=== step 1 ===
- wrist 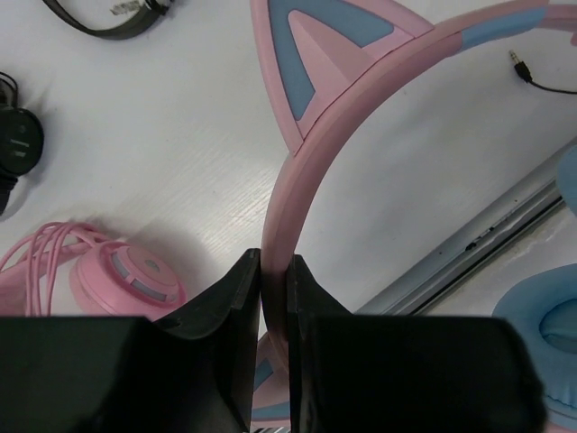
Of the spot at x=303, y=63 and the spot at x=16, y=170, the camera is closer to the spot at x=303, y=63.
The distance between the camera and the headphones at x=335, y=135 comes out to 0.110 m.
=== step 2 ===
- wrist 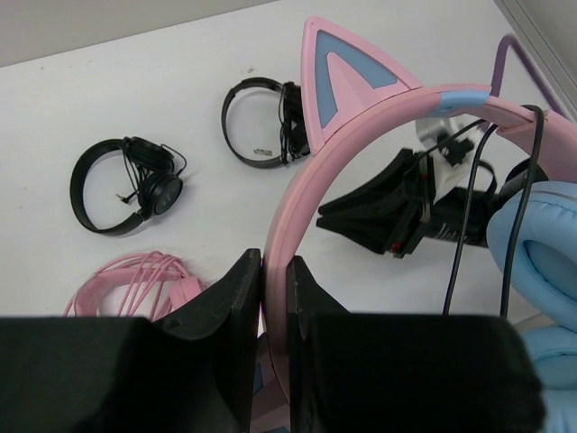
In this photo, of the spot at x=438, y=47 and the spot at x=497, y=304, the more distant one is the spot at x=438, y=47.
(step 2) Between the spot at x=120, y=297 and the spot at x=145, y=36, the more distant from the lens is the spot at x=145, y=36.
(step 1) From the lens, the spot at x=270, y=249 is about 0.124 m away.
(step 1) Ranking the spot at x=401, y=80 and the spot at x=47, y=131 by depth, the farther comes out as the spot at x=47, y=131.
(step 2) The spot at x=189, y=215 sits 0.550 m from the camera.
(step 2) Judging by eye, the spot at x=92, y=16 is 0.590 m from the camera.
